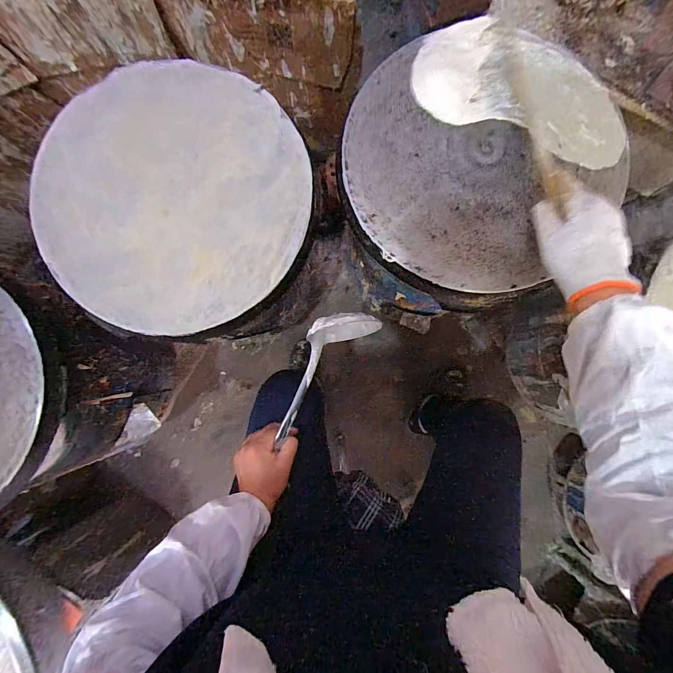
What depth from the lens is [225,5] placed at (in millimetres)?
680

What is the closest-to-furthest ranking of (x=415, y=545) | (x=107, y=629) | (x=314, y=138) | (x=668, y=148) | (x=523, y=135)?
(x=107, y=629) → (x=523, y=135) → (x=415, y=545) → (x=668, y=148) → (x=314, y=138)

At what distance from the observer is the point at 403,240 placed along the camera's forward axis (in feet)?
1.549

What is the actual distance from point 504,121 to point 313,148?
2.411 ft

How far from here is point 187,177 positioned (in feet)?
1.575

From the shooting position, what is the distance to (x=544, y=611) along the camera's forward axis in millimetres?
232

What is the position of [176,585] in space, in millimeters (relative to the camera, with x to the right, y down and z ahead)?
(-174, 271, 375)

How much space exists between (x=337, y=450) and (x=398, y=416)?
0.746ft

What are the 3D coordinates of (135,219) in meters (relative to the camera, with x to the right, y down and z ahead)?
(-0.280, -0.163, 0.478)

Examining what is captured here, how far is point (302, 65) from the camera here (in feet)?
2.569

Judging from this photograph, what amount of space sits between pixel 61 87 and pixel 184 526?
113.9 cm

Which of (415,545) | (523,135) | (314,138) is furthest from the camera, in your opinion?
(314,138)

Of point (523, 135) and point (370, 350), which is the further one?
point (370, 350)

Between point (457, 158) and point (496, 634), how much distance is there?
19.90 inches

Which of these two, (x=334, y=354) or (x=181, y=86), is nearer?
(x=181, y=86)

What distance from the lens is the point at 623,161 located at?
469mm

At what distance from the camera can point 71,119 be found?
0.526 m

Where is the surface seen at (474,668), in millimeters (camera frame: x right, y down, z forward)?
(75, 180, 186)

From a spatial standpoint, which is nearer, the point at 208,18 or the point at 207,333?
the point at 207,333

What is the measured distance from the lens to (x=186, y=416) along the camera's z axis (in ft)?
3.804

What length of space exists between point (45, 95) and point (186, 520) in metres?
1.138

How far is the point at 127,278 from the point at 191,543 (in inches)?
13.83

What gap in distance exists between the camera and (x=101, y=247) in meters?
0.475
